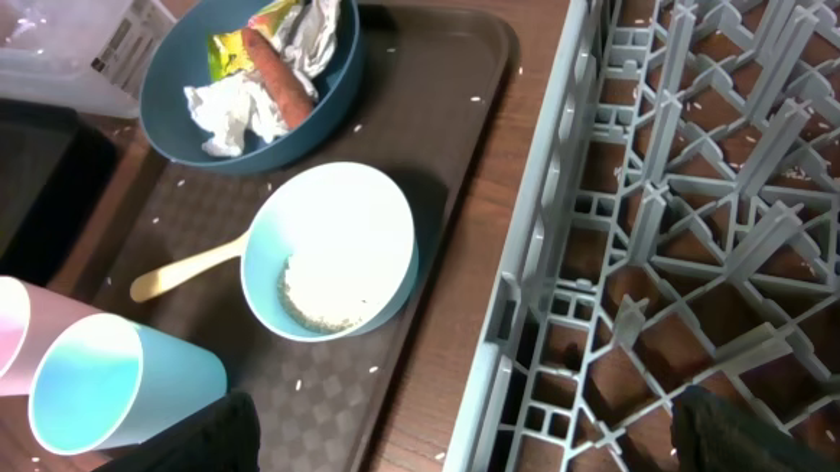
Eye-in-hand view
[request] Considering the small pink cup at pixel [39, 312] and the grey pegged dishwasher rack at pixel [826, 215], which is farther from the gripper's fingertip position?
[reply] the small pink cup
[request] Between the small blue cup at pixel [113, 373] and the dark brown serving tray at pixel [315, 383], which sits closer to the robot's fingertips?
[reply] the dark brown serving tray
